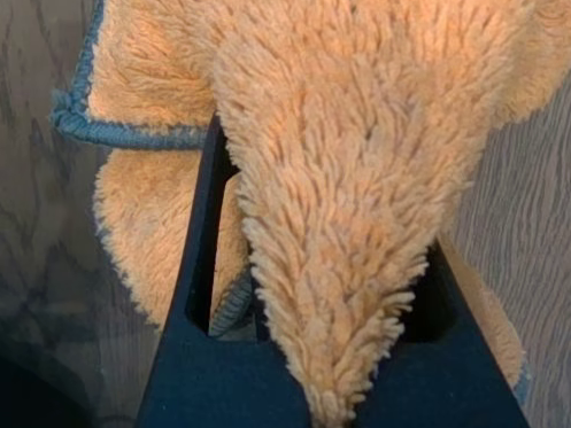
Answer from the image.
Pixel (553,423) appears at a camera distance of 60.2 centimeters.
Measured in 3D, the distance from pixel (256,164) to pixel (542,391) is 55.4 centimeters.
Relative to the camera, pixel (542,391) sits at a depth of 58.4 centimeters.
